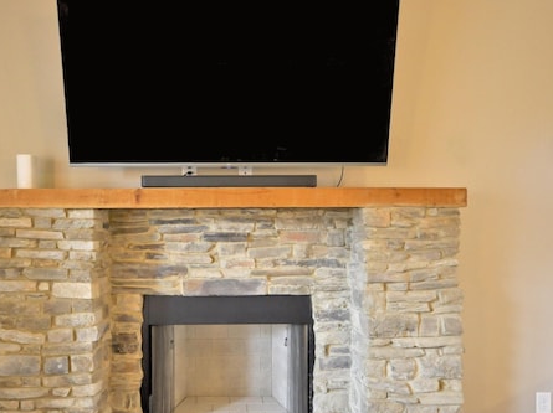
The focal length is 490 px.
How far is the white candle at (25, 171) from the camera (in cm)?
221.9
